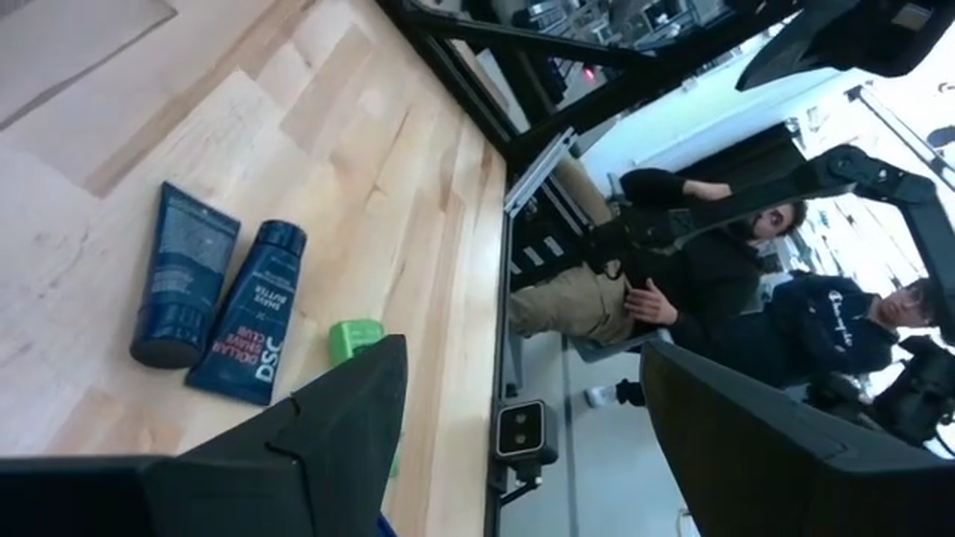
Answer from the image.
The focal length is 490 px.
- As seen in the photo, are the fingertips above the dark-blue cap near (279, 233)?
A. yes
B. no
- B
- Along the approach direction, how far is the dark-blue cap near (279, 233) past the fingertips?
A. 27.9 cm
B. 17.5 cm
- B
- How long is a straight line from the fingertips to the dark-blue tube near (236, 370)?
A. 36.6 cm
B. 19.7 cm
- B
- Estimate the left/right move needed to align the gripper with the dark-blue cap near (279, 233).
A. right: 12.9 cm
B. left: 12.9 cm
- B
